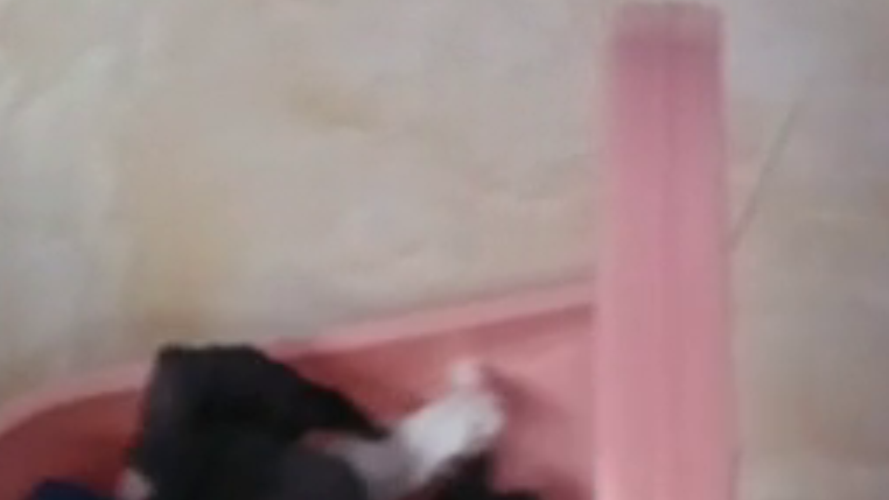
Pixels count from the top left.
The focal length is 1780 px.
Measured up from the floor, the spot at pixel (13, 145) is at 0 millimetres.
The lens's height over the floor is 280 millimetres.
